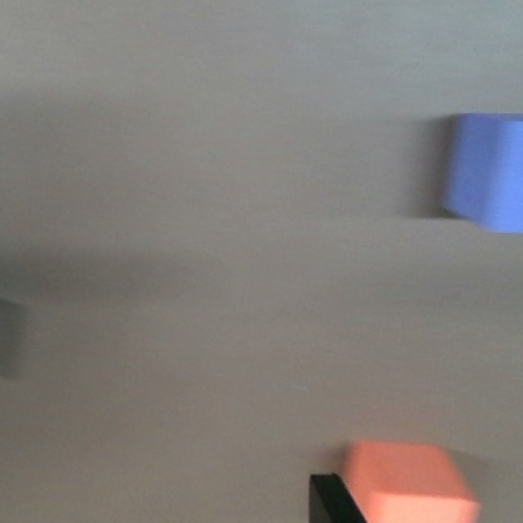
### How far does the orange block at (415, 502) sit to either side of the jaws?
6.8 inches right

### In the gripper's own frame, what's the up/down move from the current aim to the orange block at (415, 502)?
4.7 inches down

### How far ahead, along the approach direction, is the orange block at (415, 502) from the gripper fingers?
8.4 inches

